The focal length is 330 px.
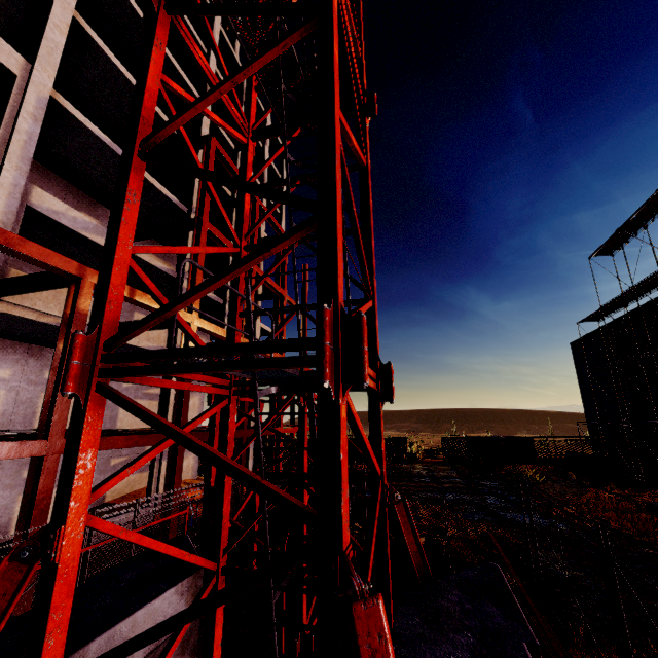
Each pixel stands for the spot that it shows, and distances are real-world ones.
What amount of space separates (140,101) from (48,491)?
25.1ft

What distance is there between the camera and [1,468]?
12.5 meters

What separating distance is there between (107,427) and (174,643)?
1633cm

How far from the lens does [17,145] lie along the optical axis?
1027 centimetres

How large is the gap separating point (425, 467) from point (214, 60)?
119ft

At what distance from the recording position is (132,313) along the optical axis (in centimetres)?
1891

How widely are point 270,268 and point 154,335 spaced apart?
17777 millimetres

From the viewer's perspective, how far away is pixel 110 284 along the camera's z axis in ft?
10.7

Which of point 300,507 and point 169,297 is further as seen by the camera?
point 169,297

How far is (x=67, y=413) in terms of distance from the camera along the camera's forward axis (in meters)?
7.31

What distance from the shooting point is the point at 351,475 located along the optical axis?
14.5 feet

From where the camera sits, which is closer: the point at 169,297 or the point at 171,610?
the point at 171,610

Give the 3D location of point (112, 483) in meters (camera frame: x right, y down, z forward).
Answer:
(-2.08, 1.49, 3.16)

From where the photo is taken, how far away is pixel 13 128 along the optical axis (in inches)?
404

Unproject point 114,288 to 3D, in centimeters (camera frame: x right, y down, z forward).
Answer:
(-215, -41, 330)

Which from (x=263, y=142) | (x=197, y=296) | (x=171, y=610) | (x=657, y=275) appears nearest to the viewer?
(x=197, y=296)

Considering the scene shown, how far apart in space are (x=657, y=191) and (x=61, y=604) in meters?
26.5

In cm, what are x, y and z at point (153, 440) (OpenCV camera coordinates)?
(-510, 324, 956)

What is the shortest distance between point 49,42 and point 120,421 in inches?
638

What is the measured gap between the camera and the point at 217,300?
67.3 ft

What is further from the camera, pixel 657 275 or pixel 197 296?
pixel 657 275

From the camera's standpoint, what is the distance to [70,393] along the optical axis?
285cm

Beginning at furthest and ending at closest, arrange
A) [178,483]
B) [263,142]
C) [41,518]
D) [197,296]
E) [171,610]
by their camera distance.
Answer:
[263,142] > [178,483] > [41,518] > [171,610] > [197,296]
